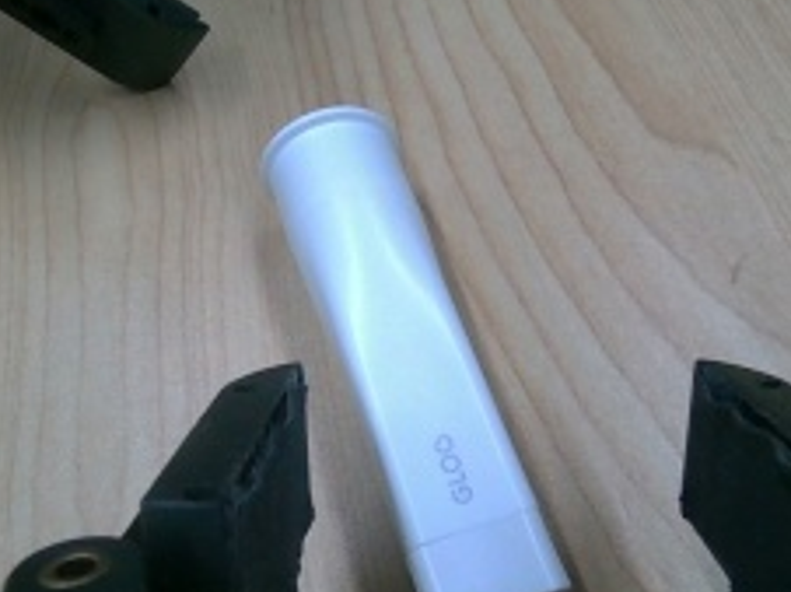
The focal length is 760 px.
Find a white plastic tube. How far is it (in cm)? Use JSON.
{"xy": [481, 558], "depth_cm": 10.1}
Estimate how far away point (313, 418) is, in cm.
13.4
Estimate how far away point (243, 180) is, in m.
0.160
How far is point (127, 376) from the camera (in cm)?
13.9
